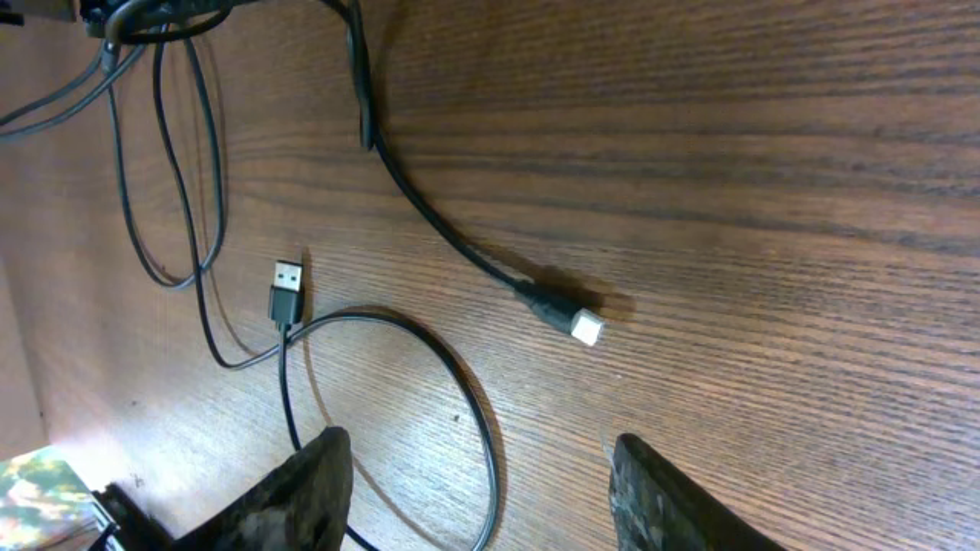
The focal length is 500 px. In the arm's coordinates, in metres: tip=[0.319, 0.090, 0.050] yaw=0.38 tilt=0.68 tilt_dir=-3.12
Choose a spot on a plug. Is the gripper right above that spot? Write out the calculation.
Plug: at (553, 306)
Spot straight below the gripper: (613, 362)
Error right in the picture ≈ -0.017 m
Error up in the picture ≈ 0.015 m
Picture right, in the arm's axes = (cos(yaw), sin(yaw)) = (cos(0.38), sin(0.38)) = (0.929, 0.371)
Picture up, in the arm's axes = (-sin(yaw), cos(yaw)) = (-0.371, 0.929)
Move = error right · picture right + error up · picture up = -0.017 · (0.929, 0.371) + 0.015 · (-0.371, 0.929) = (-0.021, 0.008) m
Target = tip + move = (0.319, 0.090) + (-0.021, 0.008) = (0.298, 0.098) m
Distance to move = √((-0.021)² + 0.008²) = 0.022 m
Lined up (within 0.02 m)? 0.022 ≥ 0.02, so no
